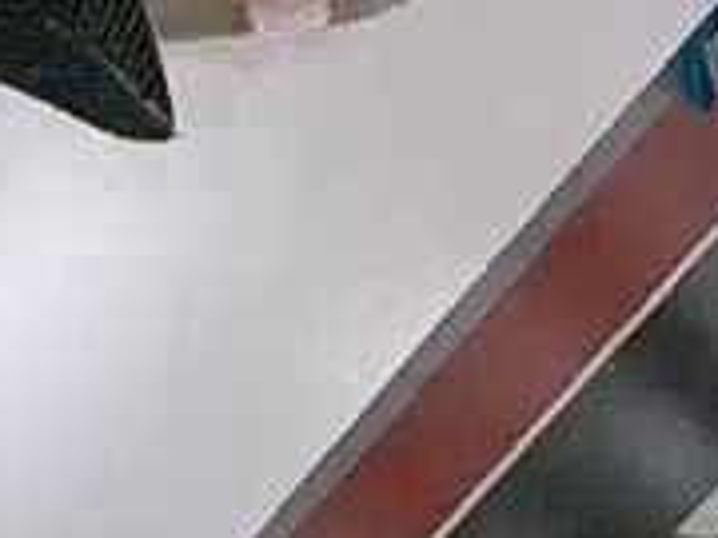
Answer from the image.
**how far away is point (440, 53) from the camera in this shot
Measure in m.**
0.4 m

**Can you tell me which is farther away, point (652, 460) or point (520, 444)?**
point (652, 460)

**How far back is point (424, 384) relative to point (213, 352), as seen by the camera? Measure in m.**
1.9 m

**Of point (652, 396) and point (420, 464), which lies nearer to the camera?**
point (420, 464)

